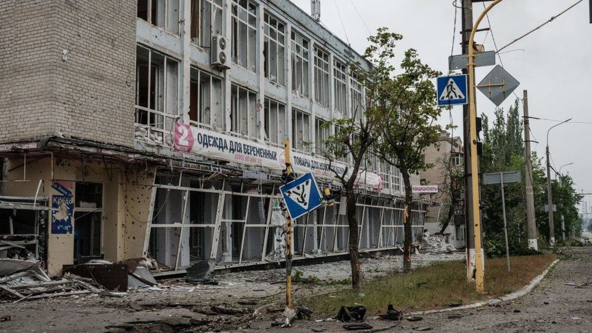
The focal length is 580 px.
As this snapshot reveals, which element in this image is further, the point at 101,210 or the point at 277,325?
the point at 101,210

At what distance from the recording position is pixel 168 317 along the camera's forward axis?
30.9 feet

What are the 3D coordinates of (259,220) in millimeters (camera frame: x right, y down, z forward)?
(-1445, 2161, 23328)

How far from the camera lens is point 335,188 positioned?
2691cm

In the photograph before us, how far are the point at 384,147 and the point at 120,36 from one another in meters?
10.8

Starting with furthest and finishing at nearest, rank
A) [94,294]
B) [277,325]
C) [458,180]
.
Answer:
[458,180] → [94,294] → [277,325]

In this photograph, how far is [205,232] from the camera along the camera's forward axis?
800 inches

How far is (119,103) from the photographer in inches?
632

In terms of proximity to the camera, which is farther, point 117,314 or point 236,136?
point 236,136

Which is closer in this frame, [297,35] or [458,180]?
[297,35]

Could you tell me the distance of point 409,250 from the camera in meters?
19.6

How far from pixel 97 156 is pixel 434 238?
35695 millimetres

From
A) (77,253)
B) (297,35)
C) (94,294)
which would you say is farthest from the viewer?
(297,35)

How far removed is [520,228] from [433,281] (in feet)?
58.9

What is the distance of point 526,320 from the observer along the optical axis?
886cm

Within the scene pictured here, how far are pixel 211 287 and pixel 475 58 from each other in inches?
341

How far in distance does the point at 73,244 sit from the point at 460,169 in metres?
43.7

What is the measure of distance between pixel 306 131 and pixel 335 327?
792 inches

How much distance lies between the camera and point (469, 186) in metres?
14.0

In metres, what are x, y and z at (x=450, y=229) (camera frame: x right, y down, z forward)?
(13.67, 5.56, 51.41)

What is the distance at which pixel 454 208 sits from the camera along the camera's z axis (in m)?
47.6

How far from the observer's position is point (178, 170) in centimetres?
1706

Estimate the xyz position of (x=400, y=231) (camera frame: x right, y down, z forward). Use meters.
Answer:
(7.40, 4.59, 41.22)
